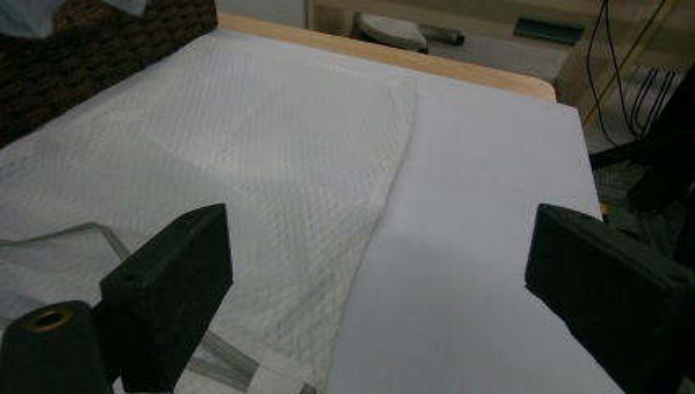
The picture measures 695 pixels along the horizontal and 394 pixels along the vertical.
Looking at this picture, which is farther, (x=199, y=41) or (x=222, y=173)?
(x=199, y=41)

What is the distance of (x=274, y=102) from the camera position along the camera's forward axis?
33.8 centimetres

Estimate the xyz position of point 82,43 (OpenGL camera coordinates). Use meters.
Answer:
(-0.226, 0.131, -0.302)

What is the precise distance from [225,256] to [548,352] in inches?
7.21

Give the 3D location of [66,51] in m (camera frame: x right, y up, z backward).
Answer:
(-0.232, 0.120, -0.293)

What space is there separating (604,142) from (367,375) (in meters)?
1.561

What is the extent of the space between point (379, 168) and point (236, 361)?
16.8 cm

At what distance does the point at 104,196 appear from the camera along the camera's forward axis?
0.793 feet

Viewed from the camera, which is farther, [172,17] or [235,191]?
[172,17]

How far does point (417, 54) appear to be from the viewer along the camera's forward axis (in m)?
0.483

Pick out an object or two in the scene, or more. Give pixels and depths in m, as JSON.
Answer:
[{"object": "bag", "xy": [248, 164], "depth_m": 0.275}]

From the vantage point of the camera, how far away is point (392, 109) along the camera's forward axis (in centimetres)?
33.8

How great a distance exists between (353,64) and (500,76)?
198 mm

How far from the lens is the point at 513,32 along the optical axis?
1.258 meters

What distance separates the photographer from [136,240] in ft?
0.715

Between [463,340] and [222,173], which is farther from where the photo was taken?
[222,173]

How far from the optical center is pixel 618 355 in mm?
70

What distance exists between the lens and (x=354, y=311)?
0.199 m
